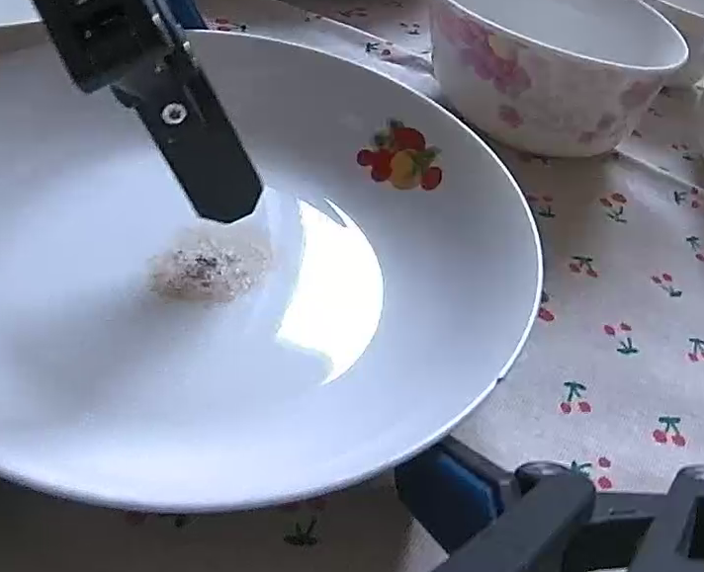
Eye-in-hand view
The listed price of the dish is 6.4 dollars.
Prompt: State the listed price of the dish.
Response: 6.4 dollars

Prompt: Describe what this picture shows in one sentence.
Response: A dark robotic gripper holds the edge of a white plate with a fruit decoration and a small speckled patch of residue, above a cherry-print cloth with a floral bowl nearby.

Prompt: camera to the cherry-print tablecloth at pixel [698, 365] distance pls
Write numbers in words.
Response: Twenty-one centimetres

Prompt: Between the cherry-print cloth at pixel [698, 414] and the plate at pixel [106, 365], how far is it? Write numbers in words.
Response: Sixteen centimetres

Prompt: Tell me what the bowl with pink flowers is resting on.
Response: The bowl is on the cherry-print cloth.

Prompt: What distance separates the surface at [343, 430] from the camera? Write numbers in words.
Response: Fourteen centimetres

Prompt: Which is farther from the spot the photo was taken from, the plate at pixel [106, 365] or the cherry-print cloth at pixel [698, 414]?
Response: The cherry-print cloth

